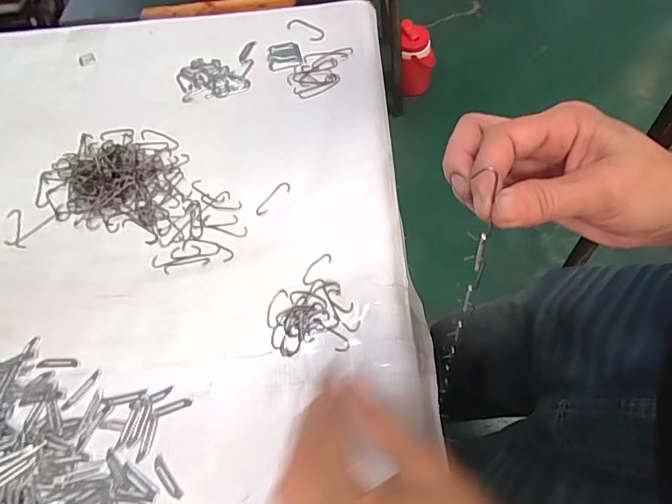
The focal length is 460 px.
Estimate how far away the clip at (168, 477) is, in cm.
30.6
